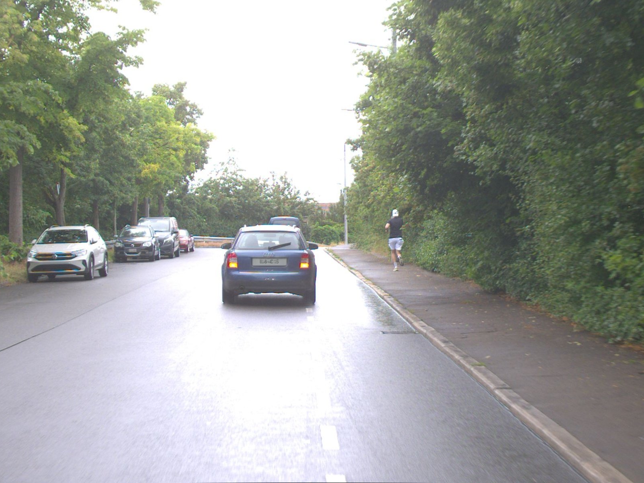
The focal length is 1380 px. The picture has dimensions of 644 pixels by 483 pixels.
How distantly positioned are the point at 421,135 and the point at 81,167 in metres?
29.5

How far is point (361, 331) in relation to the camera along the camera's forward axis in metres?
19.4

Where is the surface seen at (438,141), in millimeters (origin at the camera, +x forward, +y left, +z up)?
(23317, -1970, 1676)

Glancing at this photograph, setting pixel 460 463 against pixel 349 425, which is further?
pixel 349 425

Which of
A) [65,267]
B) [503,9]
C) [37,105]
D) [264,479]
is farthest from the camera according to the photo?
[65,267]

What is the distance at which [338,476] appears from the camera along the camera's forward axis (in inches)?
331

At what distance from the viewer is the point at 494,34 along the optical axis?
17156 mm

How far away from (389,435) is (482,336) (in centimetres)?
776

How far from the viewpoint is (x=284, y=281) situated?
2406 centimetres

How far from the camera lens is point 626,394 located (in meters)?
11.6

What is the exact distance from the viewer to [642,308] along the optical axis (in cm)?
1497

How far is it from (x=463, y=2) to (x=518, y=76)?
56.9 inches

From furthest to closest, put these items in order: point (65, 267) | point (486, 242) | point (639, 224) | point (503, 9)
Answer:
point (65, 267), point (486, 242), point (503, 9), point (639, 224)

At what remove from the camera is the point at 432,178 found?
25.7 meters

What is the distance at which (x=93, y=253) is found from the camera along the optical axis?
3709cm

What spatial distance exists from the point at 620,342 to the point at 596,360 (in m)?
1.70

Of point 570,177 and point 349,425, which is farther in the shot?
point 570,177

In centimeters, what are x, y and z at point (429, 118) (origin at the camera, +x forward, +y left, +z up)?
(2329, -182, 206)

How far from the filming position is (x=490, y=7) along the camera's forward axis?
60.7 ft

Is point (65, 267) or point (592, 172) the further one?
point (65, 267)

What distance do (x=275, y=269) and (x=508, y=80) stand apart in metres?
7.47

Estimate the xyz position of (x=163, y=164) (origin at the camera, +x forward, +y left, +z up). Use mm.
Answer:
(70462, 8130, 3916)

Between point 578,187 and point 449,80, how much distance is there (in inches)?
192
